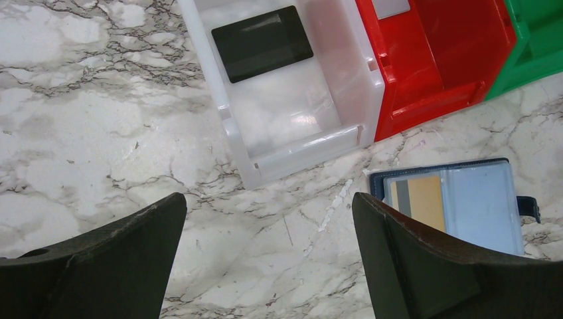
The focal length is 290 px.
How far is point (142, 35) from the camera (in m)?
0.257
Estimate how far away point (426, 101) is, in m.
0.250
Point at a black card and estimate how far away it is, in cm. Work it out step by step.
Location: (263, 43)
Endpoints: (220, 57), (303, 29)
Apparent span = √((303 - 220)² + (57 - 29)²) = 88 px
True span ≈ 8.4 cm
Depth = focal length · true span / apparent span = 290 · 8.4 / 88 = 27.7 cm
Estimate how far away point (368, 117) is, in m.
0.226
